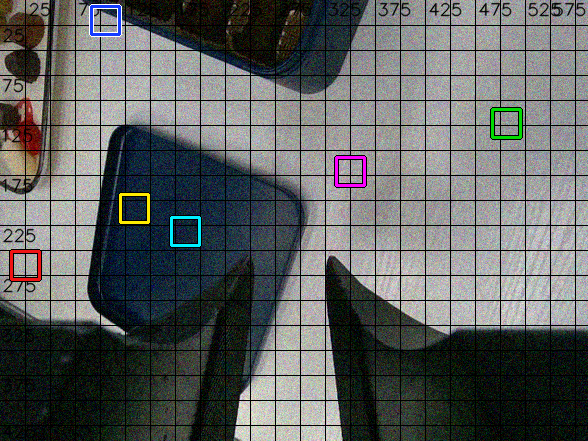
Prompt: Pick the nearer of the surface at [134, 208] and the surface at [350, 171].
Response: surface at [350, 171]

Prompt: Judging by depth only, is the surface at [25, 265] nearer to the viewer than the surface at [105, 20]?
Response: no

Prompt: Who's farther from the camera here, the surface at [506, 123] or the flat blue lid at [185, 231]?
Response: flat blue lid at [185, 231]

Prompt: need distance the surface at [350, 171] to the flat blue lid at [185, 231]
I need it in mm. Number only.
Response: 148

